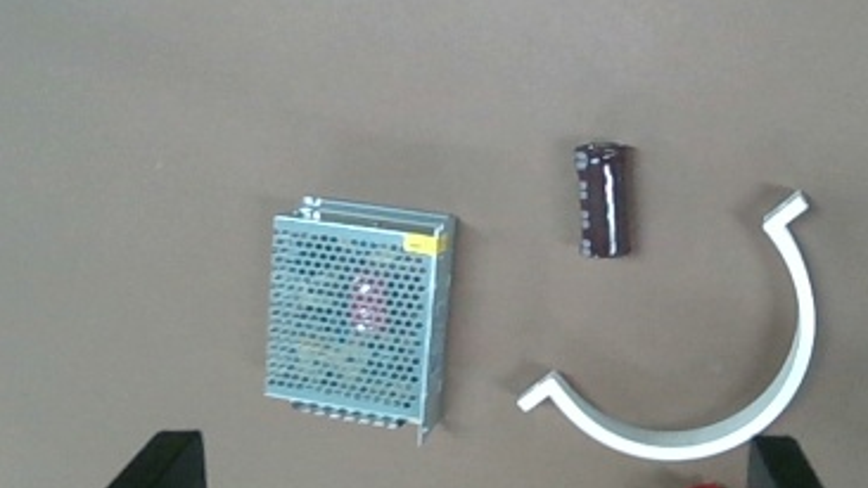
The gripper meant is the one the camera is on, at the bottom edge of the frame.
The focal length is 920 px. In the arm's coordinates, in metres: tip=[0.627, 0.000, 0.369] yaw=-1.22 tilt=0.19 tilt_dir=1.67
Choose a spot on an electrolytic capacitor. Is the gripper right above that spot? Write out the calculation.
Electrolytic capacitor: pixel (601, 202)
Where the gripper would land: (637, 218)
Error right in the image ~ -0.018 m
Error up in the image ~ 0.012 m
Image right, in the arm's axes = (cos(yaw), sin(yaw)) = (cos(-1.22), sin(-1.22)) = (0.344, -0.939)
Image up, in the arm's axes = (-sin(yaw), cos(yaw)) = (0.939, 0.344)
Move = error right * image right + error up * image up = -0.018 * (0.344, -0.939) + 0.012 * (0.939, 0.344) = (0.005, 0.021) m
Goal = tip + move = (0.627, 0.000) + (0.005, 0.021) = (0.632, 0.021) m
Distance to move = sqrt(0.005**2 + 0.021**2) = 0.022 m
Lined up (within 0.02 m)? 0.022 >= 0.02, so no
